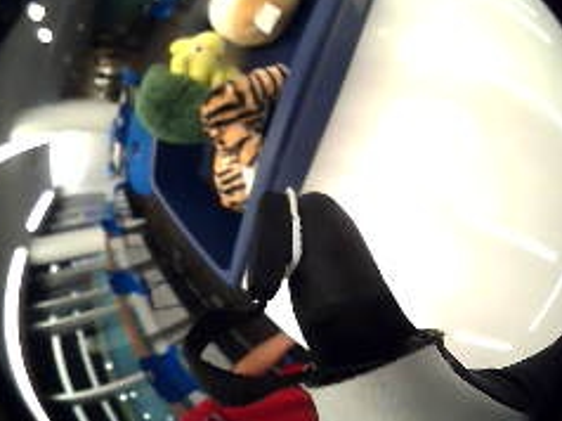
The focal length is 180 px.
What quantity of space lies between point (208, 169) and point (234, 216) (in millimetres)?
106

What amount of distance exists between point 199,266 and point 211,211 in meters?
1.832

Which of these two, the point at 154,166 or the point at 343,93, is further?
the point at 154,166

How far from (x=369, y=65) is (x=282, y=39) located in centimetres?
12.4

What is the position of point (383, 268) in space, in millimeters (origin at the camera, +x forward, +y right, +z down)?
(187, 113, 66)

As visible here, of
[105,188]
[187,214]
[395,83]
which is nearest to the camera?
[395,83]

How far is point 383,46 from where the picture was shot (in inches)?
5.10

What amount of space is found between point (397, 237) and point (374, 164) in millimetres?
79

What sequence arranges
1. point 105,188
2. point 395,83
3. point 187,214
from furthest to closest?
point 105,188
point 187,214
point 395,83

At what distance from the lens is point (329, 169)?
0.648 ft

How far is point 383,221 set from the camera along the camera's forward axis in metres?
0.178

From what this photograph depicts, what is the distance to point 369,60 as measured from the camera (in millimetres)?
143

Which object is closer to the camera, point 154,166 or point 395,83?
point 395,83

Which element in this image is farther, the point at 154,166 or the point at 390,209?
the point at 154,166

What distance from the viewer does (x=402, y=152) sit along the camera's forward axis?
15.4cm

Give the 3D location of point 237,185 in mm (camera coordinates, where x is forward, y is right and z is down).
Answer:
(183, -44, -25)

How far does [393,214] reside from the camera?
17.2cm

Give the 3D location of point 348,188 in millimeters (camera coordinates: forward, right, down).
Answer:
(191, 72, -23)

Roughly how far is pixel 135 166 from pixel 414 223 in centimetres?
87.9

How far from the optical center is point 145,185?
61.8 centimetres

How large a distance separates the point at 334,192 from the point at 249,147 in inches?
4.11

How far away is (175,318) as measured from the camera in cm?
162.3

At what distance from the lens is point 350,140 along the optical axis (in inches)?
7.01
